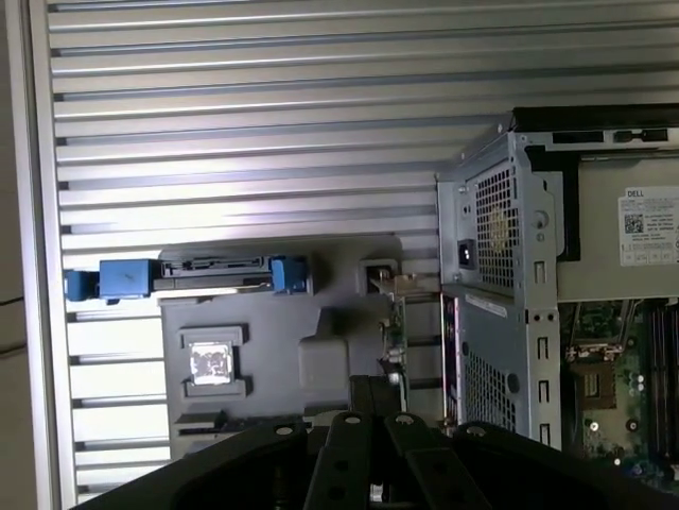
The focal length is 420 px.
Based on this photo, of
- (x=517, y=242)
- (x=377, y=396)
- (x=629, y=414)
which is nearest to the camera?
(x=377, y=396)

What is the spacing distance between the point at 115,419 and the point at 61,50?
339 mm

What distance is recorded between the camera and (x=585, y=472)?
87mm

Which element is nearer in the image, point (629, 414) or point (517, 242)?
point (517, 242)

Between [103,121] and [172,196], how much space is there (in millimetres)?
93

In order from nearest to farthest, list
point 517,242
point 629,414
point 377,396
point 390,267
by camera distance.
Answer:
point 377,396 < point 517,242 < point 390,267 < point 629,414

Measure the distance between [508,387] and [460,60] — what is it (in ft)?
0.962

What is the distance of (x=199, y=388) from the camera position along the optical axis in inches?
14.37

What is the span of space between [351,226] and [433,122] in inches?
4.73

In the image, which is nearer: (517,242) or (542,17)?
(517,242)

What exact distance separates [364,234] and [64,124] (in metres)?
0.291

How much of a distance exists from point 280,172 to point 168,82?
0.431ft

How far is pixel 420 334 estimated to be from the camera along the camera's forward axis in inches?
15.03

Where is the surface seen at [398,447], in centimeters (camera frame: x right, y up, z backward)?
(1.4, -4.4, -9.9)

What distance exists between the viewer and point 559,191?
0.691 feet

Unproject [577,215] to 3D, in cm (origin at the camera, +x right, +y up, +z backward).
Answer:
(12.1, 2.3, -21.2)

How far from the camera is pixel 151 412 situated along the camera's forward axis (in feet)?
1.245

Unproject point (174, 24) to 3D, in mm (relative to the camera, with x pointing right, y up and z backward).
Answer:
(-151, 213, -377)

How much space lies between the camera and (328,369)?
23.6 cm

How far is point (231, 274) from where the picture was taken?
22.6 centimetres

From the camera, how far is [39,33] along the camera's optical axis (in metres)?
0.376

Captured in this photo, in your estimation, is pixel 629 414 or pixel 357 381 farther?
pixel 629 414

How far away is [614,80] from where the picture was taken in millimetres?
381
